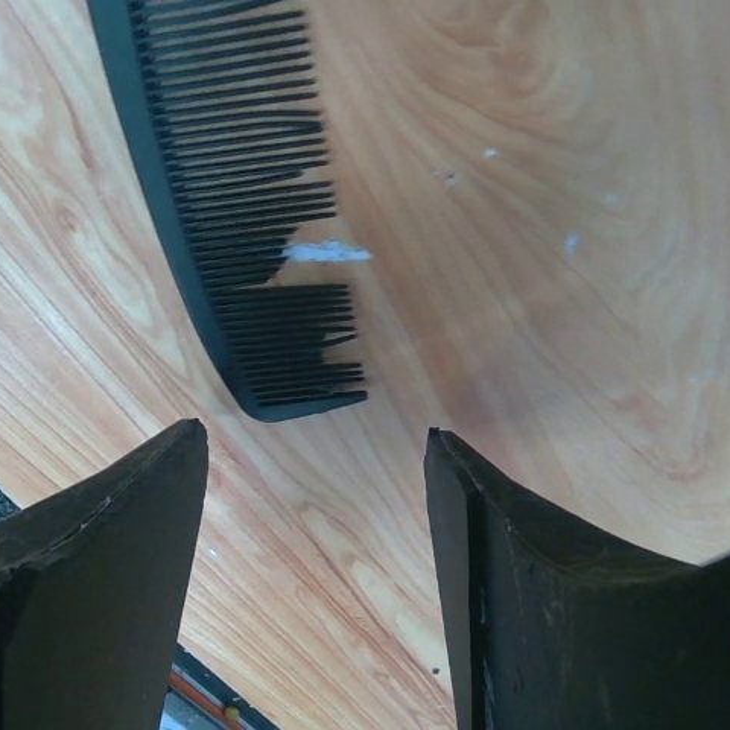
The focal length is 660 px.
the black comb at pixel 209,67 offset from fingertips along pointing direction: 0.030 m.
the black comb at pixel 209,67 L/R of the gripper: Left.
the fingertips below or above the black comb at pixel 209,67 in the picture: Below.
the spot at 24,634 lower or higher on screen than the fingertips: Lower.
